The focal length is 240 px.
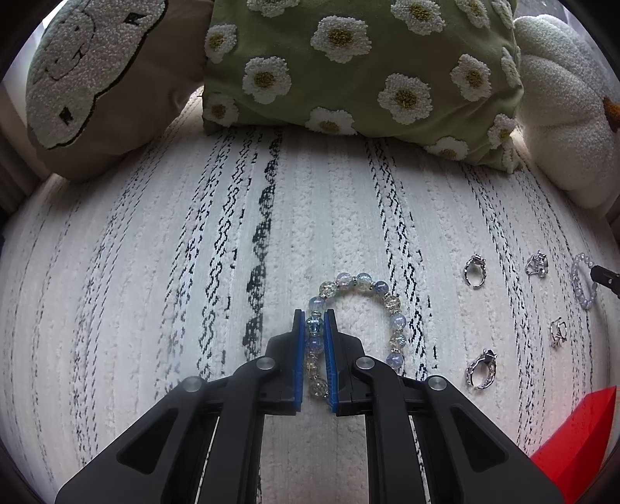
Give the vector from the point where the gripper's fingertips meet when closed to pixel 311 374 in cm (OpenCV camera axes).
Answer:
(0.2, 2.9, -1.2)

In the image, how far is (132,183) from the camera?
0.190 m

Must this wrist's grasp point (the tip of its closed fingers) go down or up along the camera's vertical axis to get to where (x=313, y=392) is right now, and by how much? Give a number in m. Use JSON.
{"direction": "down", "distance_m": 0.038}

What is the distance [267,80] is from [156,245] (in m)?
0.161

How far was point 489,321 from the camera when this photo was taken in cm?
13.1

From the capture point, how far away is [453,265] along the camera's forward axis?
0.151 meters

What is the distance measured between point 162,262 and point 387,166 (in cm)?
20.2

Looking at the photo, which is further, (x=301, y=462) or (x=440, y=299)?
(x=440, y=299)

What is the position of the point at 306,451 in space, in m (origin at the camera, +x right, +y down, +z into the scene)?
(-0.001, 0.106, 0.099)

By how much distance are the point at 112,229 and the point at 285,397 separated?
0.211 meters

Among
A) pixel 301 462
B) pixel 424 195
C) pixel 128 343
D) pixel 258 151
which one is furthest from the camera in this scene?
pixel 258 151

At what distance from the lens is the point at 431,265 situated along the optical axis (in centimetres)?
15.1

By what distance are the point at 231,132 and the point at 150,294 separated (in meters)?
0.181

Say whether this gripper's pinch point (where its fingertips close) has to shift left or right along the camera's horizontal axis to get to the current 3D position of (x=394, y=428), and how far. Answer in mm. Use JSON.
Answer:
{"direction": "right", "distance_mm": 23}

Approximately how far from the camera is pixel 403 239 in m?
0.160

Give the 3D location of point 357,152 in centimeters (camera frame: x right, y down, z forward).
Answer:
(4.5, -9.7, 20.2)

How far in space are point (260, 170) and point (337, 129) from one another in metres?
0.078

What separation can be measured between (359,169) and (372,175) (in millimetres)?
12

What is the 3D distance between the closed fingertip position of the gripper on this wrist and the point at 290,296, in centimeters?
1.9

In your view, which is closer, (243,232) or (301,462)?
(301,462)

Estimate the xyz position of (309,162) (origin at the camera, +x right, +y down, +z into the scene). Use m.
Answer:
(0.001, -0.082, 0.194)

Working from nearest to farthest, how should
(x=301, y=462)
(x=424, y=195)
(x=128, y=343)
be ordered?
(x=301, y=462), (x=128, y=343), (x=424, y=195)

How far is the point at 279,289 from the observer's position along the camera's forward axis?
0.469 feet

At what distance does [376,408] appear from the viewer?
2.30 inches

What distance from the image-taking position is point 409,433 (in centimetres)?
4.7

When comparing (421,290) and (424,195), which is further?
(424,195)

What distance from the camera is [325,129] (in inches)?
7.64
